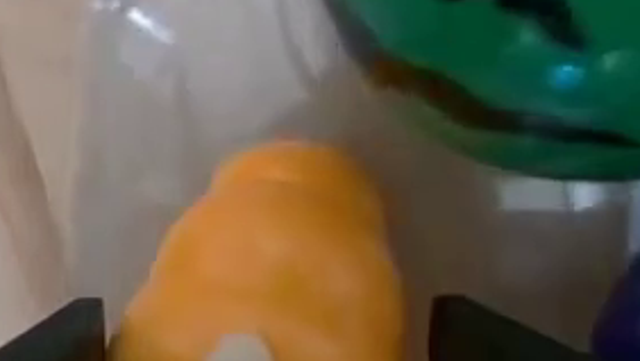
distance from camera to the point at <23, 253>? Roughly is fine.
5in
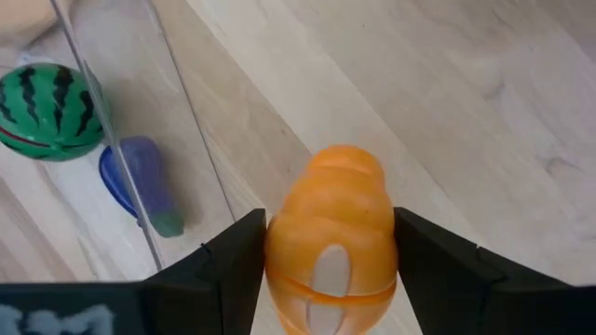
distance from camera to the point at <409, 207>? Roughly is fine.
7in
